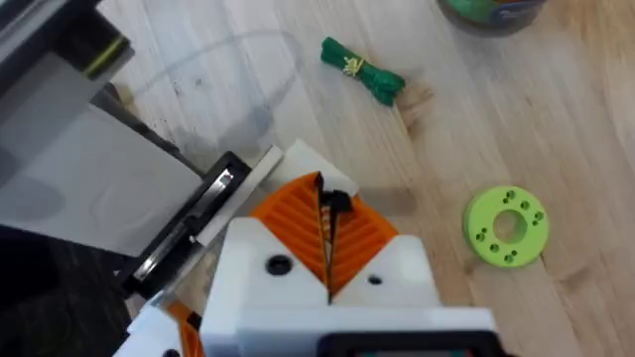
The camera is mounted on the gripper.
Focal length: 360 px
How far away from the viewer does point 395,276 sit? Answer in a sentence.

The distance from the camera to point 395,276 is 143 millimeters.

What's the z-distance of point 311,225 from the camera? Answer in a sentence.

Seen from the camera, point 311,225 lies at a depth of 166 millimeters.

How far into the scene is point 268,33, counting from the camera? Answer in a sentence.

Point 268,33 has a depth from the camera of 413 millimeters.

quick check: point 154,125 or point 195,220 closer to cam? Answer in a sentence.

When point 154,125 and point 195,220 are compared by distance to the camera, the closer is point 195,220.

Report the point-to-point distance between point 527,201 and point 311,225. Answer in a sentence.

From point 527,201 to point 311,225 it is 321 millimeters.

